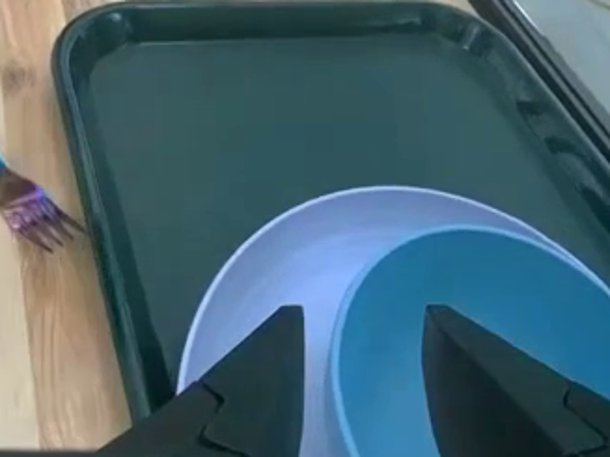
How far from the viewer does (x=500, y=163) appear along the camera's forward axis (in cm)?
43.9

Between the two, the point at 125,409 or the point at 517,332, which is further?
the point at 517,332

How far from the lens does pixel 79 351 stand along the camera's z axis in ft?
0.930

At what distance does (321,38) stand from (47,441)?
344 mm

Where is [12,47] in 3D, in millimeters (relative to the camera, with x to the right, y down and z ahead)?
(-189, -117, 388)

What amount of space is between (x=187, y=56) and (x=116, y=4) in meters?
0.056

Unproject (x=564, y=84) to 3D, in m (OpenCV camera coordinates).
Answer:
(0.215, -0.119, 0.499)

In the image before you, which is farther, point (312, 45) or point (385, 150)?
point (312, 45)

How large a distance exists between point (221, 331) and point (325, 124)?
18.8cm

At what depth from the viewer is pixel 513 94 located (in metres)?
0.488

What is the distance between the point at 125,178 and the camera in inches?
13.61

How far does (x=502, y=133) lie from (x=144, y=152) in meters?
0.267

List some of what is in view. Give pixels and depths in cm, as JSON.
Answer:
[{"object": "bowl", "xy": [540, 312], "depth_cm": 29.3}]

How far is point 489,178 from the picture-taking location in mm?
426

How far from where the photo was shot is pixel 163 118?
382 mm

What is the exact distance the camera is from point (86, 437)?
0.262 m

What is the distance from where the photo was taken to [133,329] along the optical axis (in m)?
0.281

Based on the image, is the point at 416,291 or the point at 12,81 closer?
the point at 416,291
